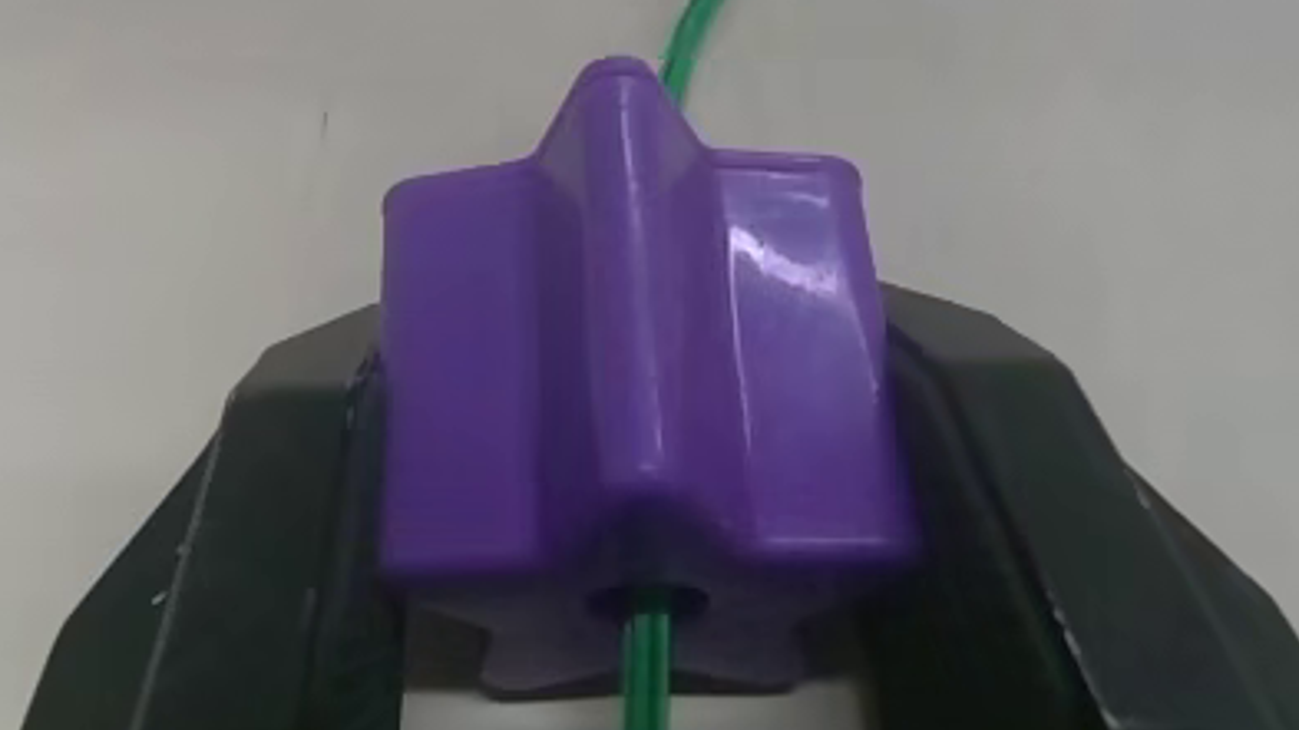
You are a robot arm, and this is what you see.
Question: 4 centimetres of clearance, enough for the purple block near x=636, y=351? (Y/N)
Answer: Y

